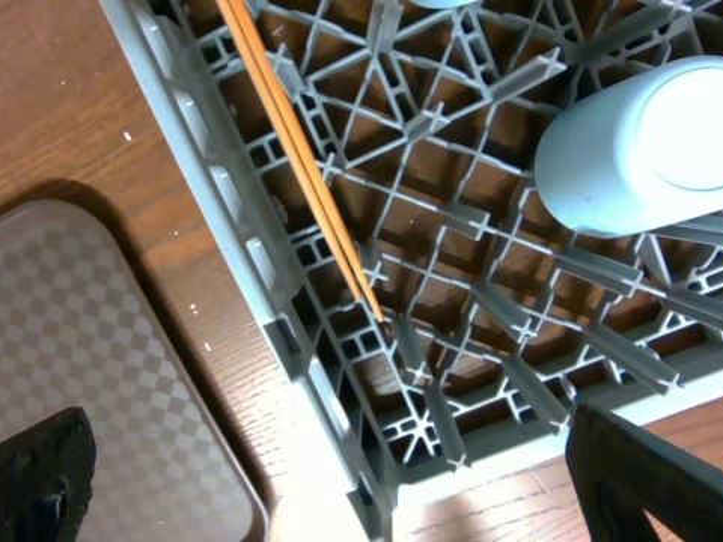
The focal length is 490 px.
As the crow flies, the surface at [613, 312] to the surface at [288, 74] is 0.248 m.
Weighing the surface at [497, 103] against the surface at [30, 362] for camera distance, the nearer is the surface at [497, 103].
The surface at [30, 362] and the surface at [497, 103] sit about 0.353 m from each other.
